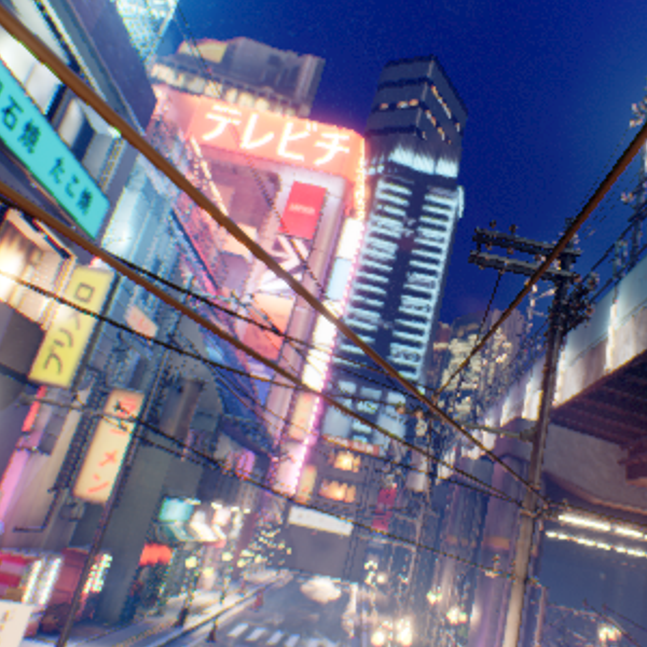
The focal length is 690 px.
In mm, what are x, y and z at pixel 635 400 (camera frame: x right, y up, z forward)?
(8923, -2149, 18611)

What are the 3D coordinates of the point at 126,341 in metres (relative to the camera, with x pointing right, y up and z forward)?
(-5.92, -0.44, 23.15)

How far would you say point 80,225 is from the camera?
15.1 meters

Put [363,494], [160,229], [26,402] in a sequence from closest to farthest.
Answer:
[26,402] → [160,229] → [363,494]

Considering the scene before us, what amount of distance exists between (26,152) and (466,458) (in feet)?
99.7

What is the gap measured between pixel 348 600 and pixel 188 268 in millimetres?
28284

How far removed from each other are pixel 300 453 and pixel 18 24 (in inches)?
1909

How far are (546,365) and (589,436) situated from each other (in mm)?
15204

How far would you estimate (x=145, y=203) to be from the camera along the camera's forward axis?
2155 centimetres

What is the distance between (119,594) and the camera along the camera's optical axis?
2531cm

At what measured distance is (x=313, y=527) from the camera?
2776 inches

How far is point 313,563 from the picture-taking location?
6962 cm

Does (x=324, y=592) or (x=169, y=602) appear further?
(x=324, y=592)

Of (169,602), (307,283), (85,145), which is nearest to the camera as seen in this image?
(85,145)

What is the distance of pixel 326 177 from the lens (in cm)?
5292

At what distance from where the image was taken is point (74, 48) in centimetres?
1334

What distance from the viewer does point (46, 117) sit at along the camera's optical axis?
506 inches

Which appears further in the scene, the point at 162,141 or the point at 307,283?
the point at 307,283

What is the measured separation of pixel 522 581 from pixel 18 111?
10.8 meters

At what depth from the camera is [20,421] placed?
1510 cm

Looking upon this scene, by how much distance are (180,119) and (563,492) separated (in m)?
42.2

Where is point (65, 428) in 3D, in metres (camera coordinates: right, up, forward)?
(-7.07, -2.85, 21.55)

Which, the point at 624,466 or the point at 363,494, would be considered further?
the point at 363,494
